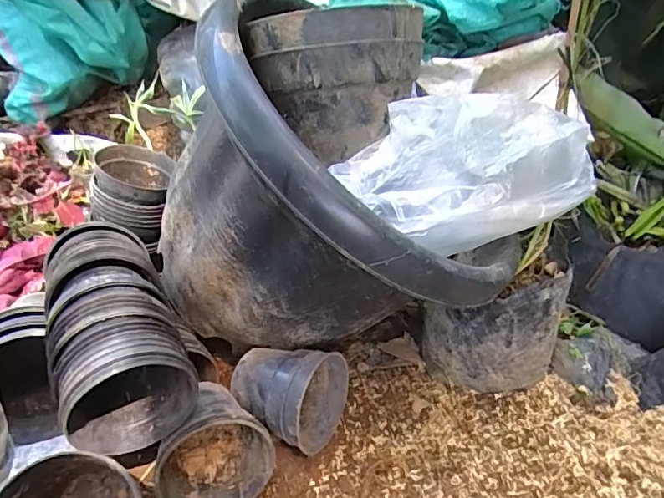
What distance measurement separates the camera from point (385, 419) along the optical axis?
2.190 ft

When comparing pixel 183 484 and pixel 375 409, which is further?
pixel 375 409

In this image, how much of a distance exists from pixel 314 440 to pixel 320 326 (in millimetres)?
153

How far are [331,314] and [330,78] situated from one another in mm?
275

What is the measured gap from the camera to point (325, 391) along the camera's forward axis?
66.0 cm

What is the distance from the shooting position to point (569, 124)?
0.543 m

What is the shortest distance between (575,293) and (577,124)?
0.399m

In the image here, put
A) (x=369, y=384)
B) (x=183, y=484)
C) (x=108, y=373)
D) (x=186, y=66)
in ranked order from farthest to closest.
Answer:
1. (x=186, y=66)
2. (x=369, y=384)
3. (x=183, y=484)
4. (x=108, y=373)

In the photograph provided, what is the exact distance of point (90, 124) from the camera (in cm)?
102.7

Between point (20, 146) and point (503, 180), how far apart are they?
88.9 cm

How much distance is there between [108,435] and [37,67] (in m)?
0.772

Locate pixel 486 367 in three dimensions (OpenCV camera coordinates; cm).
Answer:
(21.4, 16.4, 66.9)

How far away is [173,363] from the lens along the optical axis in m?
0.450

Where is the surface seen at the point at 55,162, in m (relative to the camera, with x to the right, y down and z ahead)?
(-0.533, -0.167, 0.932)

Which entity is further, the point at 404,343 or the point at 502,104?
the point at 404,343

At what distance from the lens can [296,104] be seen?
1.859 ft

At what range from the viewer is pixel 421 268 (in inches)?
17.61

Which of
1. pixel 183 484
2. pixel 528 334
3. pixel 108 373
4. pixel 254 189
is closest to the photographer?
pixel 108 373

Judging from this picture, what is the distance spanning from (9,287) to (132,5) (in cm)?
51.5

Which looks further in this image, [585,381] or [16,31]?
[16,31]

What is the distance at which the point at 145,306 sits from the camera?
50.1 centimetres

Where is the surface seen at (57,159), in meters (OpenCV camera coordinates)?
(-0.543, -0.178, 0.955)

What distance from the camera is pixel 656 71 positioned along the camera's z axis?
1.181 metres
